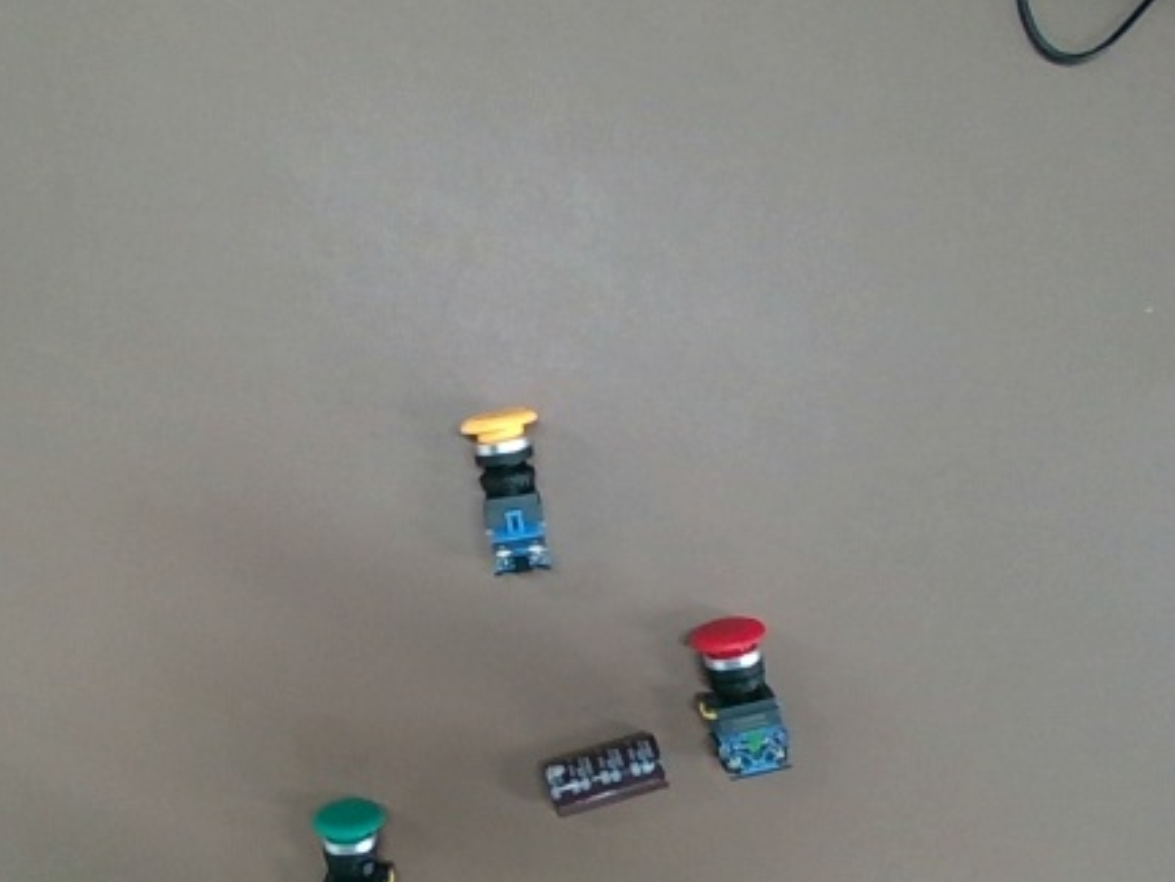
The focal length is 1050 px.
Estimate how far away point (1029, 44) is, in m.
0.509
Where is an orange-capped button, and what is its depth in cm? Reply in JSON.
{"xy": [503, 495], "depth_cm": 52.8}
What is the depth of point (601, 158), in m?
0.528
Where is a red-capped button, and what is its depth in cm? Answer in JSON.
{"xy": [739, 698], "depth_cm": 54.3}
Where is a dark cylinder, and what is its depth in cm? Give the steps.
Position in the image: (601, 774)
Opposite edges: (545, 789), (660, 757)
Size in the image = sqrt((660 - 545)**2 + (789 - 757)**2) = 119 px
True size ~ 6.2 cm
Distance from the camera = focal length * true size / size in the image = 1050 * 6.2 / 119 = 54.7 cm
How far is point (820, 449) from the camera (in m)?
0.543
